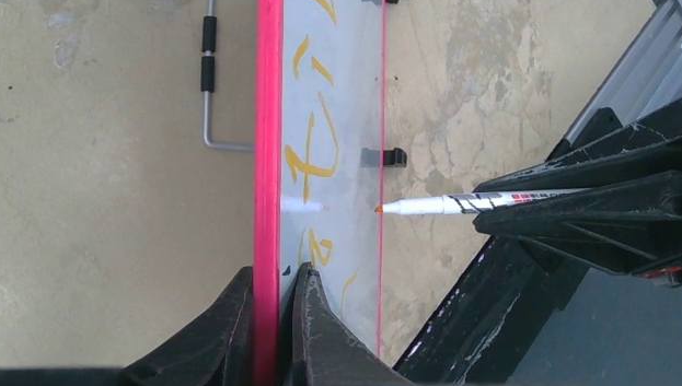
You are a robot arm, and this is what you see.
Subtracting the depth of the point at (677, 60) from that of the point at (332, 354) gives -21.3 inches.
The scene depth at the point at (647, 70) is 23.6 inches.
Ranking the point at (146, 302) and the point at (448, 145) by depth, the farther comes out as the point at (448, 145).
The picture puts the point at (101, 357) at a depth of 12.5 inches.
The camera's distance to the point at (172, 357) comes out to 3.0 inches.
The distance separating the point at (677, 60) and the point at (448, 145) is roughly 14.8 inches.
